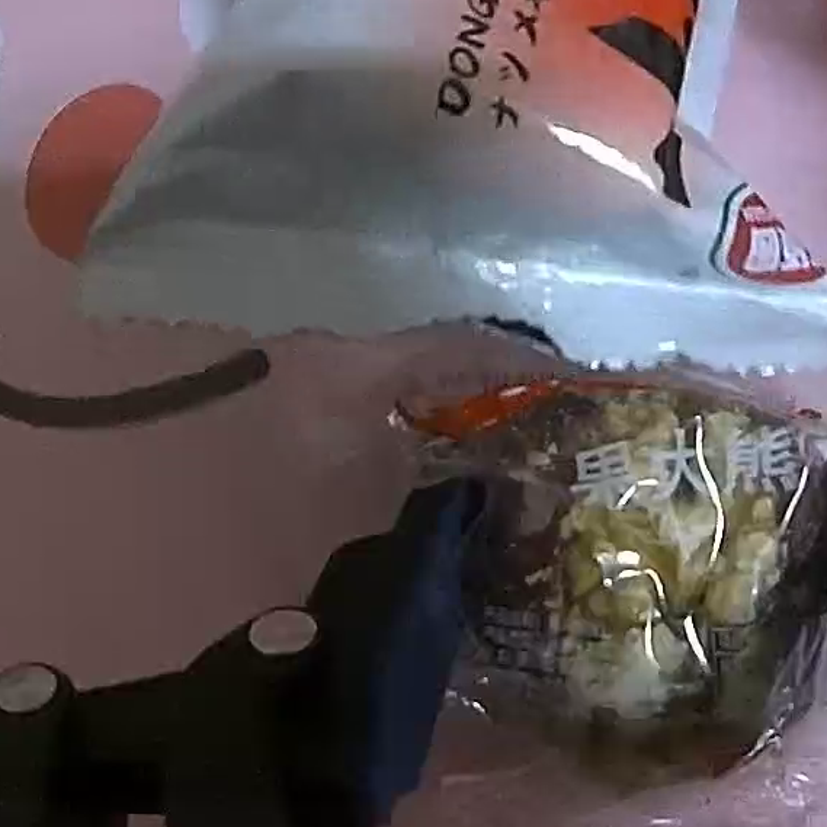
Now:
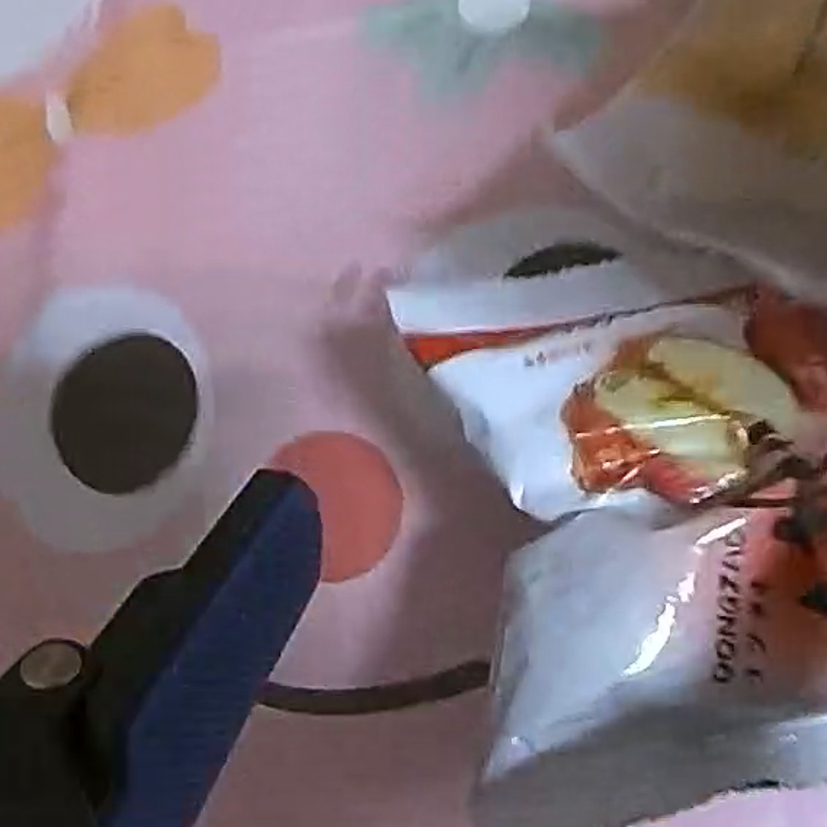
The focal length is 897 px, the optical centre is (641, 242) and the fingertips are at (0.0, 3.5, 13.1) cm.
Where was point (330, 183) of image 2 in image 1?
out of view
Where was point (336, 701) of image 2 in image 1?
[88, 410]
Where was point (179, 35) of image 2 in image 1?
out of view
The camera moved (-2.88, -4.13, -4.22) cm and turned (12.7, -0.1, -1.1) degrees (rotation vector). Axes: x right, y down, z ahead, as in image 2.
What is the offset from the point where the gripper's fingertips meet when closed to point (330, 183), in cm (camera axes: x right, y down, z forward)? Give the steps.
Match in image 1: out of view, so can't triangulate
Depth by eye ≈ 22.2 cm
Right of the camera ≈ -8.0 cm
Down from the camera ≈ -1.5 cm
Offset = (right, down, depth) - fingertips = (-8.0, -1.5, 22.2) - (0.0, 3.5, 13.1) = (-8.0, -5.0, 9.1) cm
Would closing now pinch that exact spot? no
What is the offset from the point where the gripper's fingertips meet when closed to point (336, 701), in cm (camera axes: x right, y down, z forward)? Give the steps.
Match in image 1: (88, 410)
Lens distortion: too large to triangulate
Depth by eye ≈ 16.1 cm
Right of the camera ≈ -6.3 cm
Down from the camera ≈ 9.5 cm
Offset = (right, down, depth) - fingertips = (-6.3, 9.5, 16.1) - (0.0, 3.5, 13.1) = (-6.3, 6.0, 3.0) cm
Would closing now pinch that exact spot? no
